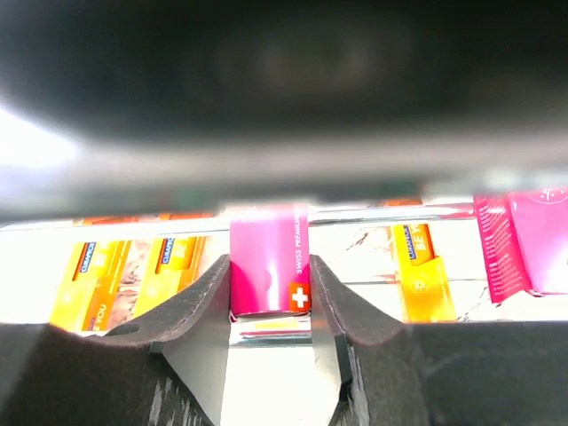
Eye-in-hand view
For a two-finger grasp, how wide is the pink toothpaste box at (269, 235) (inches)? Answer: roughly 1.2 in
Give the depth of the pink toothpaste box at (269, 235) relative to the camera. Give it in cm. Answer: roughly 13.7 cm
